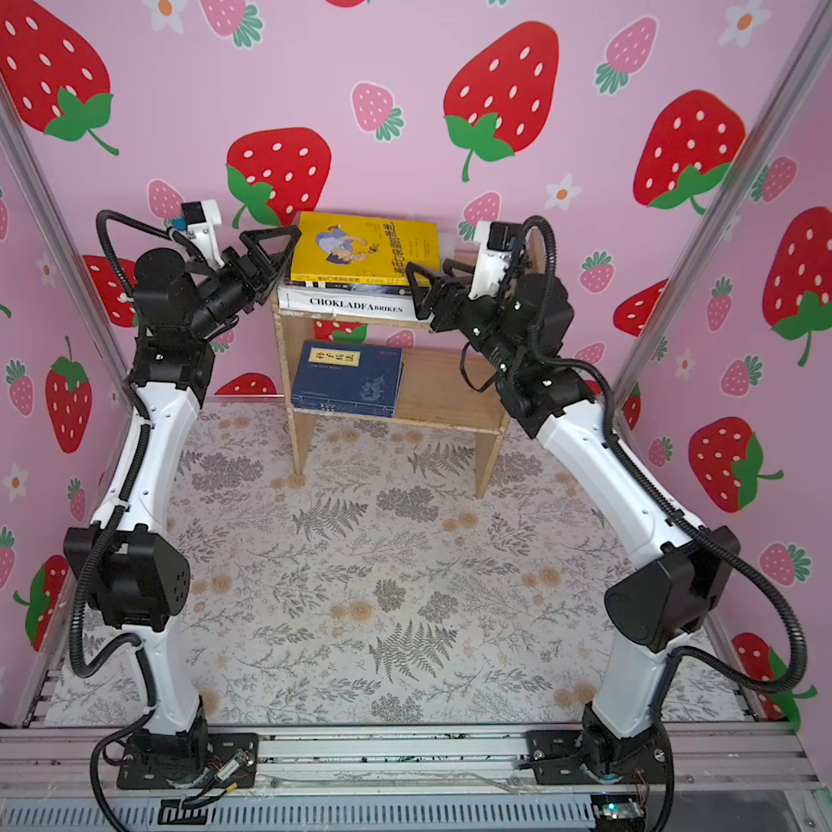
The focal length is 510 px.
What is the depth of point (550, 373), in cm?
59.3
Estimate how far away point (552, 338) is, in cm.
56.4
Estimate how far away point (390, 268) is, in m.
0.720
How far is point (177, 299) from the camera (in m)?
0.574
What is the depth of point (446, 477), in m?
1.098
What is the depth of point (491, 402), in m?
0.946
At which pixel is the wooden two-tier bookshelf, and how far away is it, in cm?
(444, 395), 95.0 cm
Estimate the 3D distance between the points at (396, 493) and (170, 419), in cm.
60.1
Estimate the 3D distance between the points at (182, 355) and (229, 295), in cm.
10.8
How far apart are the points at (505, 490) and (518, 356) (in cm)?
55.3
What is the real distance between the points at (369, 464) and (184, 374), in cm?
59.6
